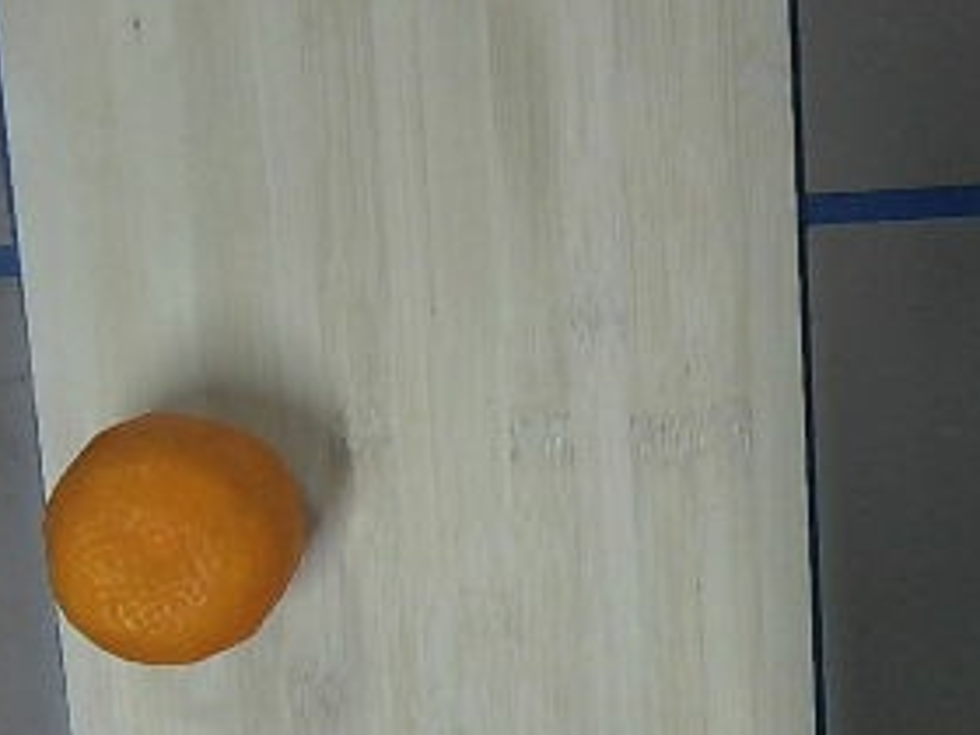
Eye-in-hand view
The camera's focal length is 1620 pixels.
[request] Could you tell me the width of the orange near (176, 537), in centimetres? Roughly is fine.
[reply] 7cm
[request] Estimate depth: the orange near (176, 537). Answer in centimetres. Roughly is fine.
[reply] 45cm
